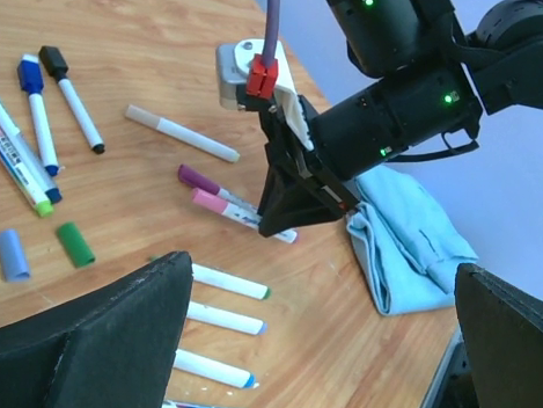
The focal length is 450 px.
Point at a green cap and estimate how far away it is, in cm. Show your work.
Location: (70, 237)
Opposite edges: (63, 225), (86, 264)
Size in the image = √((86 − 63)² + (264 − 225)²) = 45 px
True size ≈ 3.1 cm
Distance = focal length × true size / size in the image = 450 × 3.1 / 45 = 31.0 cm
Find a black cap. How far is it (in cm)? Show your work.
Location: (50, 56)
Opposite edges: (44, 45), (62, 78)
Size in the image = √((62 − 44)² + (78 − 45)²) = 38 px
True size ≈ 3.0 cm
Distance = focal length × true size / size in the image = 450 × 3.0 / 38 = 35.5 cm
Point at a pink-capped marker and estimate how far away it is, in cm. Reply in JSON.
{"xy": [204, 198], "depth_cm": 38.2}
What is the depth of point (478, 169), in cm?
76.6
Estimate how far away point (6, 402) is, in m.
0.064
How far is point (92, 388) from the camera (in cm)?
8.7
